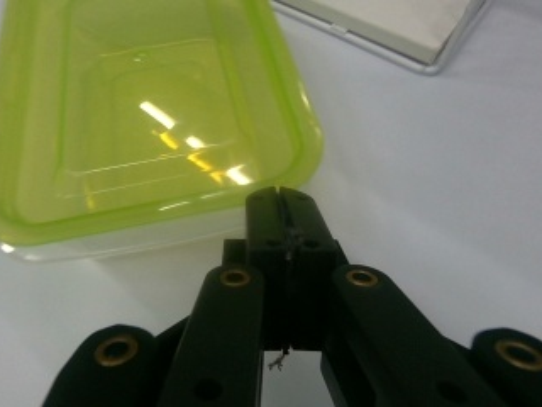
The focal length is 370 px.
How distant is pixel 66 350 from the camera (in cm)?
13.1

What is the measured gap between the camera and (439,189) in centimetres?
17.1

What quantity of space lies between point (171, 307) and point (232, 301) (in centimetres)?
8.5

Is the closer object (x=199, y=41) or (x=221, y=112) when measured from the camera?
(x=221, y=112)

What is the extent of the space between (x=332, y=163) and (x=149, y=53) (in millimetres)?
105

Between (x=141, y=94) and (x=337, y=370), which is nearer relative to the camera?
(x=337, y=370)

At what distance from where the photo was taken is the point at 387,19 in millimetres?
207

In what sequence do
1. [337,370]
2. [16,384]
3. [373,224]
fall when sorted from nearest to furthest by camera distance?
[337,370]
[16,384]
[373,224]

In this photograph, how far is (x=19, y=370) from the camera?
126mm

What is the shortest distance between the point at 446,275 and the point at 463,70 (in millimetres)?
122

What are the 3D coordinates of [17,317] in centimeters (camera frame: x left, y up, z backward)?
(9.9, -4.5, -13.5)

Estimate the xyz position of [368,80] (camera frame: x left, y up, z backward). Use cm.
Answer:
(-5.2, 6.6, -20.4)

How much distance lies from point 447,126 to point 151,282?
0.159 metres

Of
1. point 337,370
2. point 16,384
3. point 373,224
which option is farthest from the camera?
point 373,224

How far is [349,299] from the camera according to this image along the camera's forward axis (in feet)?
0.215

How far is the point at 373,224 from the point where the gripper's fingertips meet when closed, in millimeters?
66

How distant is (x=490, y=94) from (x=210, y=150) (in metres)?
0.153

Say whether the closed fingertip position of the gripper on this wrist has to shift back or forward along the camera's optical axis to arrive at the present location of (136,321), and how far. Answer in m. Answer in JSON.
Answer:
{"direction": "forward", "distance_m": 0.024}

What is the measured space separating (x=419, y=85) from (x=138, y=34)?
150mm

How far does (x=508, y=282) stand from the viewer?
0.152 m

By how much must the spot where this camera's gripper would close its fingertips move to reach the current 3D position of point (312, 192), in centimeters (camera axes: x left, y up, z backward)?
(-1.9, 1.1, -5.6)

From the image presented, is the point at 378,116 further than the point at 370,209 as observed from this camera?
Yes

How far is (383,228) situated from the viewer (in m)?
0.161

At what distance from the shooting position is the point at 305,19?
0.732ft

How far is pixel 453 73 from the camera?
208mm

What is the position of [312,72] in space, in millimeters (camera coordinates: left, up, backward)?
(-22, 72, -205)

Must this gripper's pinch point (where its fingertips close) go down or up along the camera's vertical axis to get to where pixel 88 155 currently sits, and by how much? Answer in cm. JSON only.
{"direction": "up", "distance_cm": 2.5}
